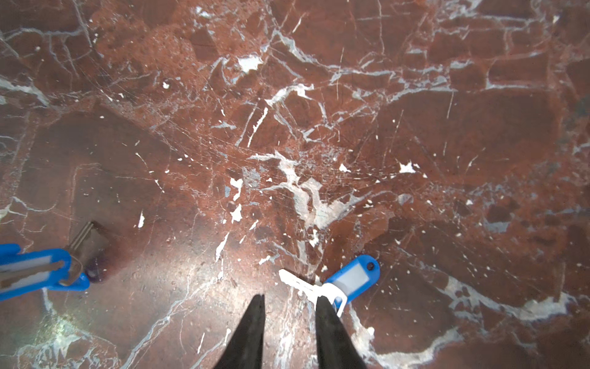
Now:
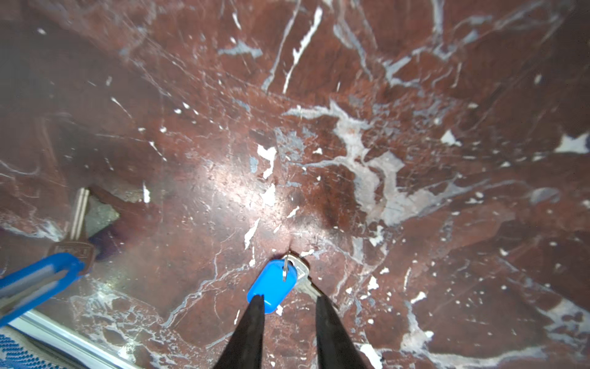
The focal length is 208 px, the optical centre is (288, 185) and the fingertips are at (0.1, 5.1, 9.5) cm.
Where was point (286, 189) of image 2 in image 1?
[249, 207]
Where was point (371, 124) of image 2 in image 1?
[299, 162]
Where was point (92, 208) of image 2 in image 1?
[90, 236]
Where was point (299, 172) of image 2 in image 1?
[257, 194]
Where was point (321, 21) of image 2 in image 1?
[267, 113]
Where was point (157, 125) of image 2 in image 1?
[163, 169]
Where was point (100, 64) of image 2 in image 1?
[134, 133]
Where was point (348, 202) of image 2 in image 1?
[291, 213]
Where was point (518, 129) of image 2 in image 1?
[376, 161]
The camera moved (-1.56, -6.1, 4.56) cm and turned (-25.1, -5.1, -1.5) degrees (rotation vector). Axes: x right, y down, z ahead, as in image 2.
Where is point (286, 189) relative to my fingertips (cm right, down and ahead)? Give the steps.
Same point in image 1: (249, 207)
Lens distortion: small
Corrected for the turn = (249, 207) rotated by (25.1, 5.1, 1.5) degrees = (267, 113)
Disparity in y = 113 - 189 = -76 px
Pixels from centre = 113 - 185 = -72 px
Depth = (focal length · move down - pixels from centre · move ahead) / disparity = (208 · (-6.1) - (-72) · 4.56) / (-76) = (-1268.8 - (-328.32)) / (-76) = -940.48 / (-76) = 12.4 cm
Right of the camera = (x - centre x) · depth / focal length = (286 - 288) · 12.4 / 208 = -0.1 cm
Down from the camera = (y - centre y) · depth / focal length = (189 - 185) · 12.4 / 208 = 0.2 cm
From the fingertips = (right, down, depth) - fingertips = (-0.1, 0.2, 12.4) - (0.1, 5.1, 9.5) = (-0.2, -4.9, 2.9) cm
Between the fingers? no
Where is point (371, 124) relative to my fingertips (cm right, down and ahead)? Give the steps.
Same point in image 1: (299, 162)
Lens distortion: small
Corrected for the turn = (299, 162) rotated by (25.1, 5.1, 1.5) degrees = (323, 58)
Disparity in y = 58 - 124 = -66 px
Pixels from centre = 58 - 185 = -127 px
Depth = (focal length · move down - pixels from centre · move ahead) / disparity = (208 · (-6.1) - (-127) · 4.56) / (-66) = (-1268.8 - (-579.12)) / (-66) = -689.68 / (-66) = 10.4 cm
Right of the camera ≈ 4.2 cm
Down from the camera ≈ -2.9 cm
From the fingertips = (right, down, depth) - fingertips = (4.2, -2.9, 10.4) - (0.1, 5.1, 9.5) = (4.1, -8.0, 0.9) cm
Between the fingers? no
